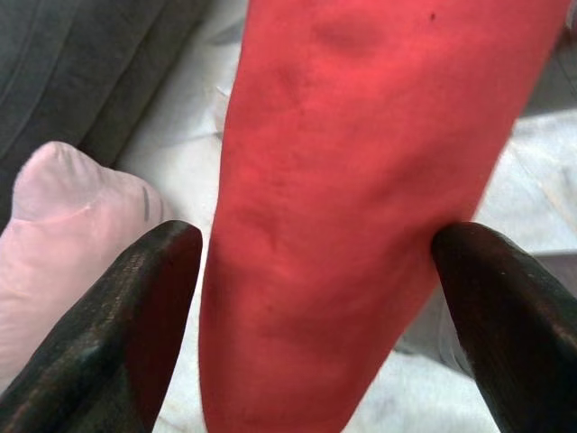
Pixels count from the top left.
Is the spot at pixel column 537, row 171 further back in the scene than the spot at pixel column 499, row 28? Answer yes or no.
Yes
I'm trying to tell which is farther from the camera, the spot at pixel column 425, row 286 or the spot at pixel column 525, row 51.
The spot at pixel column 425, row 286
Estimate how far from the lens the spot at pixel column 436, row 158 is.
7.9 centimeters
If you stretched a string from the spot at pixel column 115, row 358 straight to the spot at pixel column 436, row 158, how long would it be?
7.2 centimeters
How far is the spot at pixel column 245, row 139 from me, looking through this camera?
9.1 centimeters
